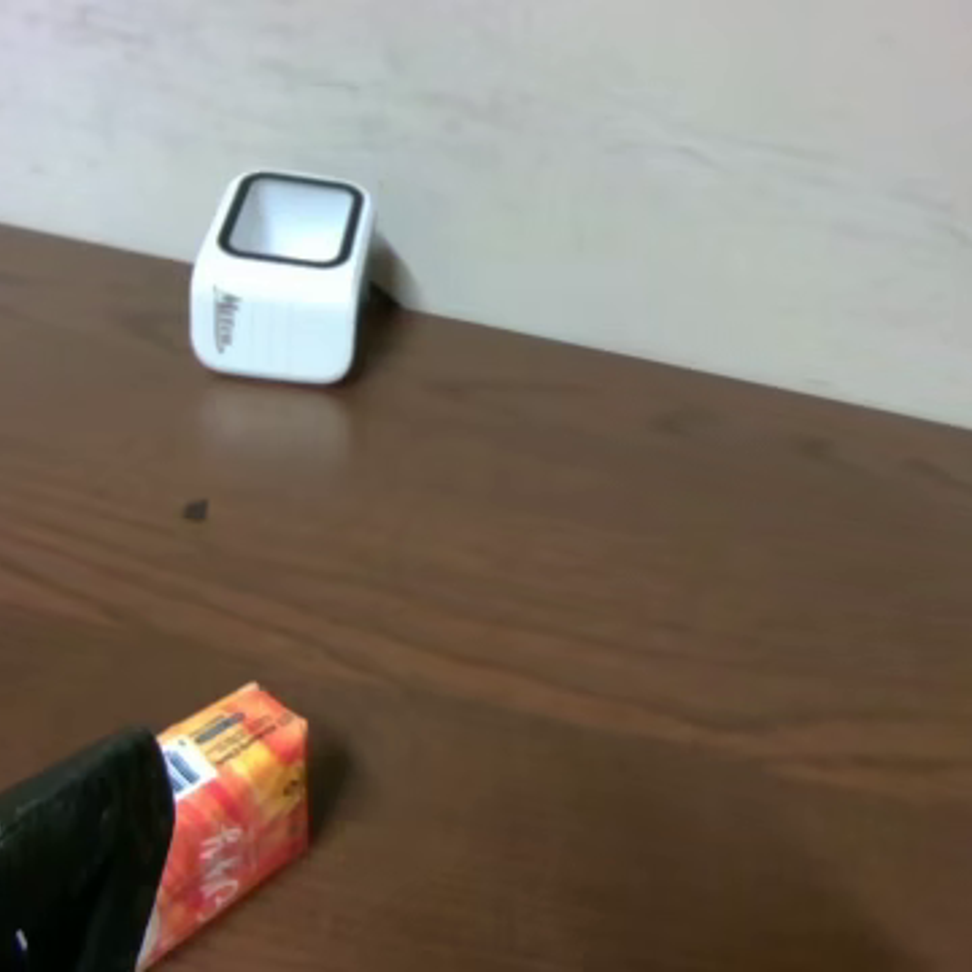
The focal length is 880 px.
Along where the gripper points, the separation between its tips and the orange box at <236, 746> is 10.1 centimeters.
The left/right displacement of the orange box relative to the tool tip is 9.2 centimeters left.
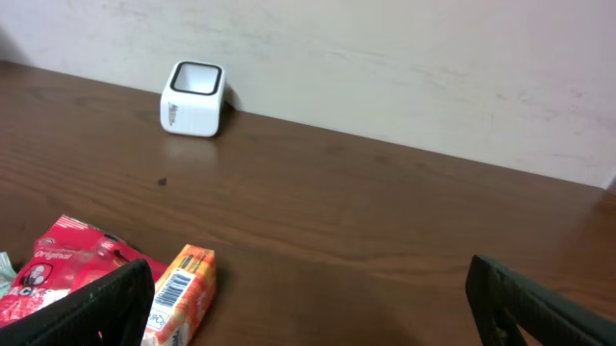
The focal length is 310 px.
Along where the gripper points, the separation between its tips and the package at <185, 293> is 8.3 centimeters.
The left/right displacement of the package at <185, 293> relative to the tool tip is 8.1 centimeters left.
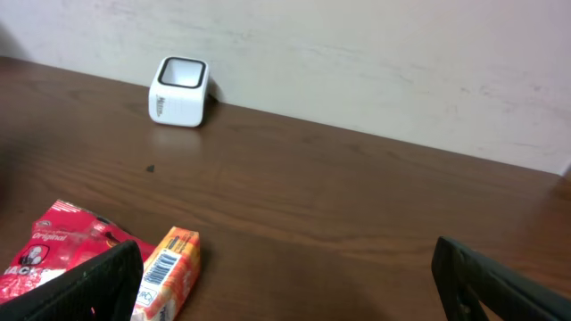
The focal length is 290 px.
Along where the gripper points, the separation between its tips and the package at <173, 262> is 9.0 centimeters.
The left/right displacement of the package at <173, 262> relative to the tool tip is 8.2 centimeters left.
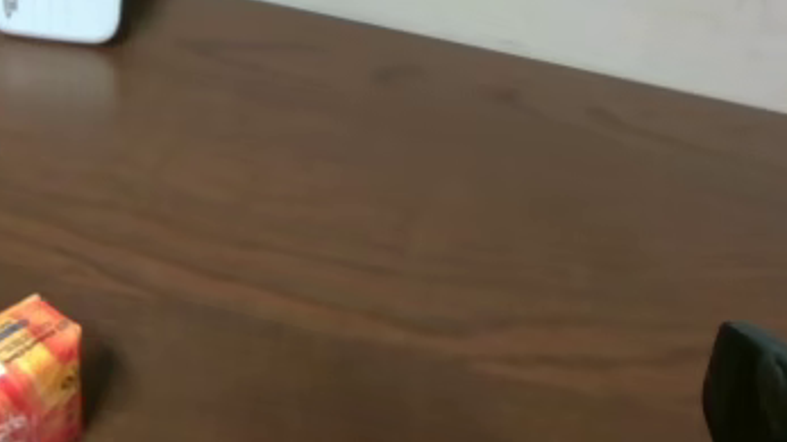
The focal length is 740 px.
Along where the gripper points, the separation between its tips and the orange box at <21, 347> is 10.1 centimeters.
The left/right displacement of the orange box relative to the tool tip is 9.2 centimeters left.
